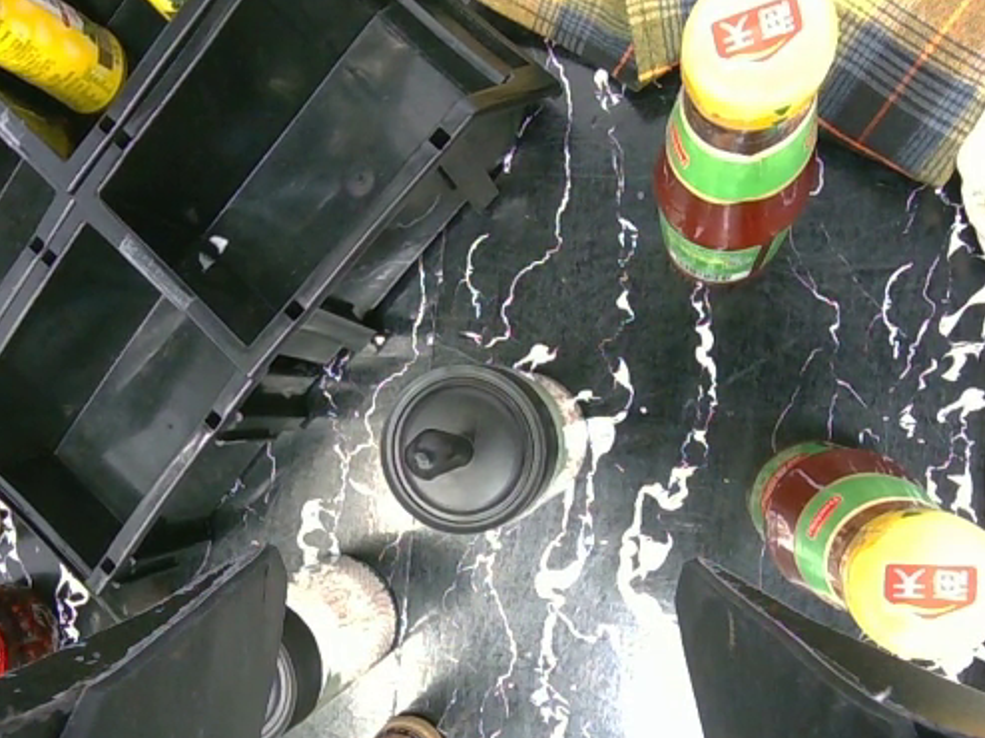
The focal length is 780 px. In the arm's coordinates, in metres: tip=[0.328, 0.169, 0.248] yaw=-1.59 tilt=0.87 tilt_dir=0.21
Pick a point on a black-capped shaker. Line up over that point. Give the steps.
Black-capped shaker: at (471, 449)
Going straight down, the gripper lands at: (612, 503)
Gap right in the image ≈ -0.036 m
Gap up in the image ≈ 0.026 m
Image right, in the arm's axes = (cos(yaw), sin(yaw)) = (cos(-1.59), sin(-1.59)) = (-0.019, -1.000)
Image up, in the arm's axes = (-sin(yaw), cos(yaw)) = (1.000, -0.019)
Move = gap right · image right + gap up · image up = -0.036 · (-0.019, -1.000) + 0.026 · (1.000, -0.019) = (0.027, 0.036) m
Target = tip + move = (0.328, 0.169) + (0.027, 0.036) = (0.355, 0.205) m
Distance to move = √(0.027² + 0.036²) = 0.045 m
Lined up before the move (within 0.02 m)? 0.045 ≥ 0.02, so no
